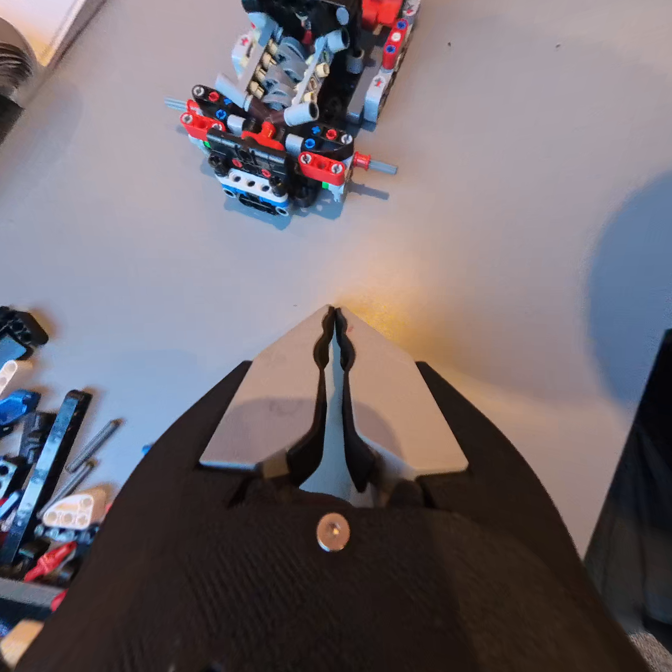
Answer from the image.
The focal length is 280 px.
farthest of pixel (617,504) and pixel (533,288): Pixel (617,504)
camera-to-pixel (32,380) distance: 154 millimeters
camera range to pixel (123,53): 178 millimeters
pixel (525,86) camera depth: 168 millimeters
sensor-to-pixel (388,67) distance: 154 millimeters
